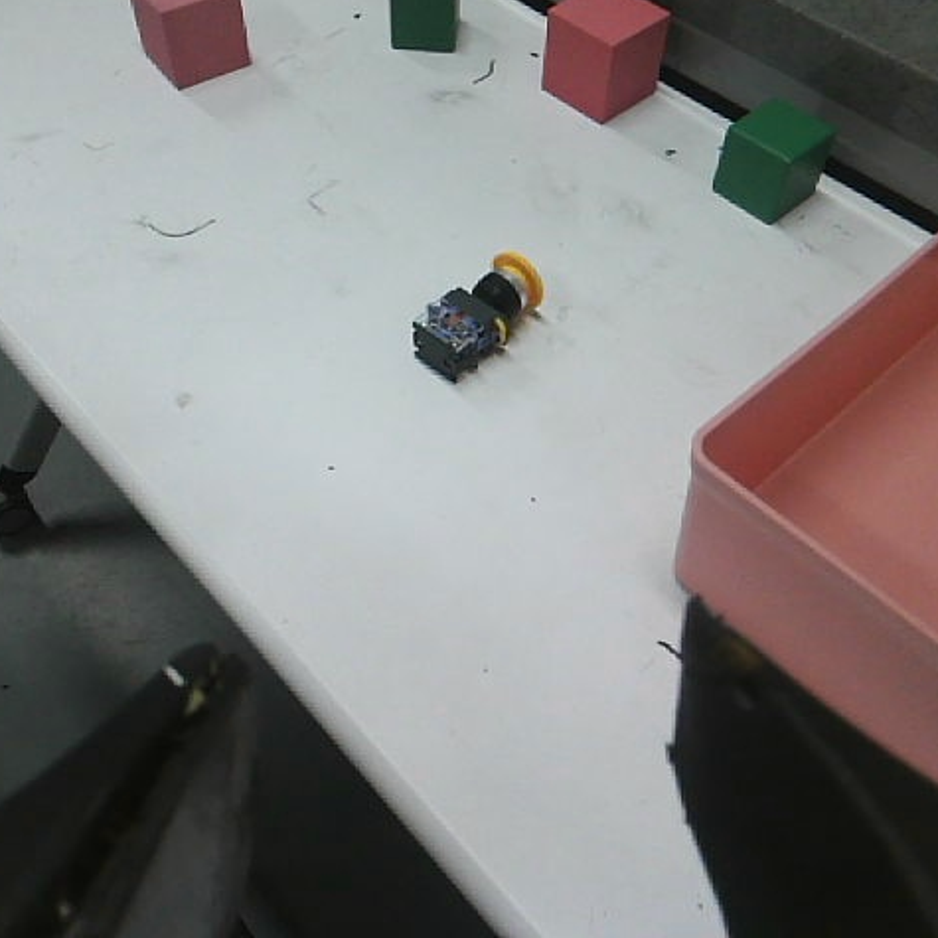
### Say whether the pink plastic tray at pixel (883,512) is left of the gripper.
Nope

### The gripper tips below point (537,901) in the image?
Nope.

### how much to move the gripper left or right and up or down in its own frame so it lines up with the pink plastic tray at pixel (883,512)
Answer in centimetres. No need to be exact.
Move 21 centimetres to the right and 13 centimetres down.

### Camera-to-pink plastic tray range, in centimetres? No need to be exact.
I'd say 49 centimetres.

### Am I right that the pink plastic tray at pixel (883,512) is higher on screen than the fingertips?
Yep.

